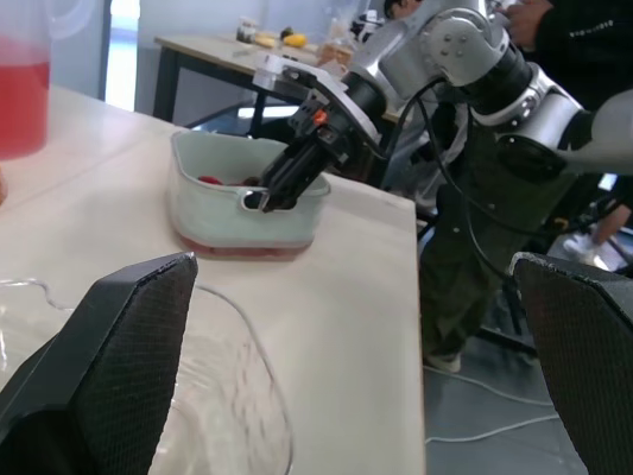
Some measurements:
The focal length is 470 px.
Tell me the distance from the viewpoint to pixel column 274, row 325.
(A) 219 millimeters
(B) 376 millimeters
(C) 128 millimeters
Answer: B
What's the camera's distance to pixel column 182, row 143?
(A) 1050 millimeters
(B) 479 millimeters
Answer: B
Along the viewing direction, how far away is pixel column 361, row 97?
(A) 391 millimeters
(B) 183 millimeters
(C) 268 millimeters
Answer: A
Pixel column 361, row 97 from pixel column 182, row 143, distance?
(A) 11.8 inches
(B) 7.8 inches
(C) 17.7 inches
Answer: B
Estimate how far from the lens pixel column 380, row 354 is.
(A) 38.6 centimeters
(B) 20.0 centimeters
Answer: A
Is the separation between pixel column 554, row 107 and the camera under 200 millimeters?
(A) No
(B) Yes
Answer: A
